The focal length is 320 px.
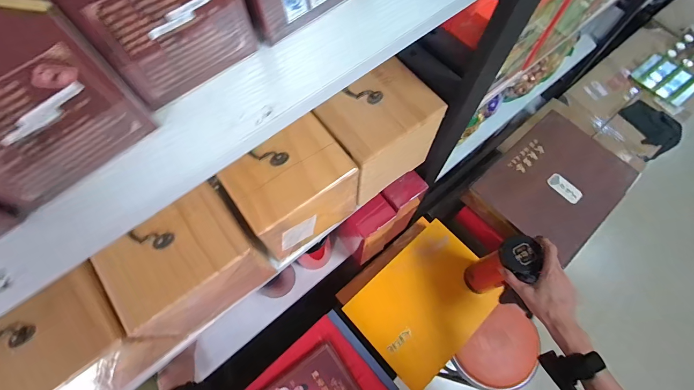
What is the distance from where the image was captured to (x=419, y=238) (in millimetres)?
868

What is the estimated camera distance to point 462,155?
3.663ft

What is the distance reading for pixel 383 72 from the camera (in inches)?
18.73

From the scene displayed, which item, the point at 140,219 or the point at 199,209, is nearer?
the point at 140,219

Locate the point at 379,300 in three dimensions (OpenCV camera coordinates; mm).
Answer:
(81, 263, 809)

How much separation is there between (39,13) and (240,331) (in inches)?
30.69

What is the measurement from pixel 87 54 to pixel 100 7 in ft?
0.083

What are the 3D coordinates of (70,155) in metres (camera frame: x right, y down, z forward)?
(-0.163, -0.023, 0.191)

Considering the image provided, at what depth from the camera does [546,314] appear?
0.560 metres

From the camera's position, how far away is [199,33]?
0.210 m

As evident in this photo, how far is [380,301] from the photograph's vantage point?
0.809 m

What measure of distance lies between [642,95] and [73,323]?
1832 mm

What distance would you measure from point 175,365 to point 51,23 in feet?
1.819

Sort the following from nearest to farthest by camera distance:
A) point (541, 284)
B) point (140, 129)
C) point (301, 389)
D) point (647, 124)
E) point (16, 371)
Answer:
point (140, 129) < point (16, 371) < point (541, 284) < point (301, 389) < point (647, 124)

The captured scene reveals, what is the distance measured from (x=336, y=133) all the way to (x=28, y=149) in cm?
31.7

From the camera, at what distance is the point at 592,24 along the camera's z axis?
3.592 feet

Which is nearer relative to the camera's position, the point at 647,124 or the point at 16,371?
the point at 16,371

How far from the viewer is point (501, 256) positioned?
2.094ft

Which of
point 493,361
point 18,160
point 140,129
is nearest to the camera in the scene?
point 18,160

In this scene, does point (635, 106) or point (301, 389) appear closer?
point (301, 389)

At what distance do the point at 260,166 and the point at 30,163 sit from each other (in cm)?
24.9

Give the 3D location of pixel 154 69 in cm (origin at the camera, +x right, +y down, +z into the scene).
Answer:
(-12.3, -8.0, 20.8)

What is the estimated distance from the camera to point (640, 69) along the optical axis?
1327mm
